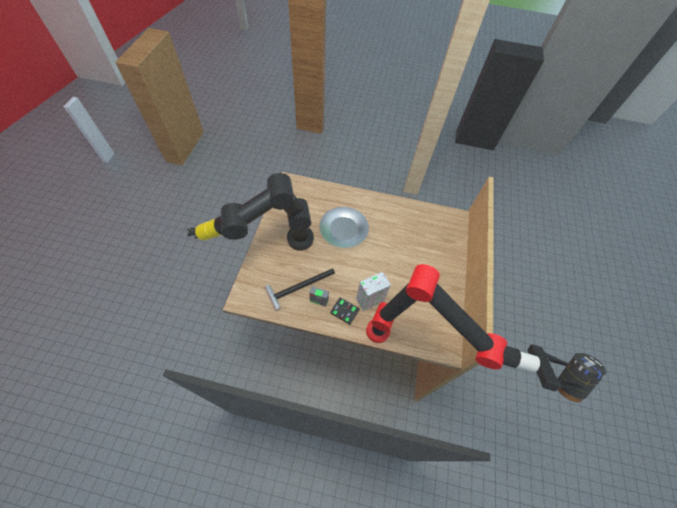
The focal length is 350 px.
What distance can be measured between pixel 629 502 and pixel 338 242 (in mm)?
1943

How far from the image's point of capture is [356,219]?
1.610m

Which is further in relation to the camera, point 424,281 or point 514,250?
point 514,250

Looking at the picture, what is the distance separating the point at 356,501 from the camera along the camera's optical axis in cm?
169.1

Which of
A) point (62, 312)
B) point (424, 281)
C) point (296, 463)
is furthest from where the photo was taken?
point (62, 312)

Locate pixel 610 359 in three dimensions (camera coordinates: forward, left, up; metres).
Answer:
(2.110, -1.633, -0.632)

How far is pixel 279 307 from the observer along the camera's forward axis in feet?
4.454

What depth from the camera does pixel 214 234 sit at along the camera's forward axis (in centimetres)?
126.6

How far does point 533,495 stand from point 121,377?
222.2cm

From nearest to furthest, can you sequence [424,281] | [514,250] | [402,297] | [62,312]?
[424,281] < [402,297] < [62,312] < [514,250]

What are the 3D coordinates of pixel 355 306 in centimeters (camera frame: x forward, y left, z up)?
(137.2, -6.4, -20.6)

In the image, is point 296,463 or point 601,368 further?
point 296,463

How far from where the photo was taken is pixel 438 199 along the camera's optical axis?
2.678 m

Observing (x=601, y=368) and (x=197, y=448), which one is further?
(x=197, y=448)

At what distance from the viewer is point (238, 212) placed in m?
1.205

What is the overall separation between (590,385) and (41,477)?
2.322 m

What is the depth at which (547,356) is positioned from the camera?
100.1 centimetres

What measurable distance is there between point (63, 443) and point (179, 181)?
1.740m

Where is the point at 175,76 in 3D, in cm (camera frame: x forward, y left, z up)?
(239.5, 111.0, 120.8)

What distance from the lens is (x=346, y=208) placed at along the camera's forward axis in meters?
1.630

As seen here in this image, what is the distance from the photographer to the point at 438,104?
202.5cm

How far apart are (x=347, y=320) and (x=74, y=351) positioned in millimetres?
1671

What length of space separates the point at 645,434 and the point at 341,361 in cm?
169.1
